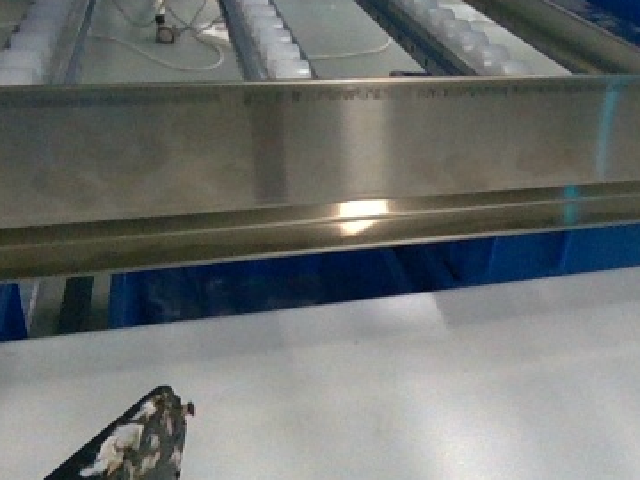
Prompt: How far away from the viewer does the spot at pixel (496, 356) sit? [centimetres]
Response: ~44.4 centimetres

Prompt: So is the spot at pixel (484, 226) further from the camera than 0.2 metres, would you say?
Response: yes

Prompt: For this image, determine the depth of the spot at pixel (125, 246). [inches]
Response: ~14.6 inches

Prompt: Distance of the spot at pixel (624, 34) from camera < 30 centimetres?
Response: no

